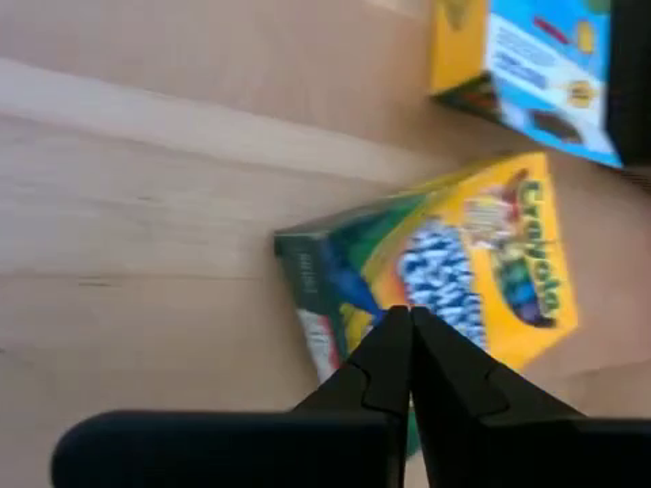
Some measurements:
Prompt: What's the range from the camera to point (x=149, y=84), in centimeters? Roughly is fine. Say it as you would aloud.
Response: eleven centimetres

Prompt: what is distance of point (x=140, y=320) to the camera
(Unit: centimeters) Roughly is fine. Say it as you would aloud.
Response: eleven centimetres

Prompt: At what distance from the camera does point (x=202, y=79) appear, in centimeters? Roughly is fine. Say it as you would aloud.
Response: twelve centimetres

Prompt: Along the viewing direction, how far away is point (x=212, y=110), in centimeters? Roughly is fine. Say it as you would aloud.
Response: twelve centimetres

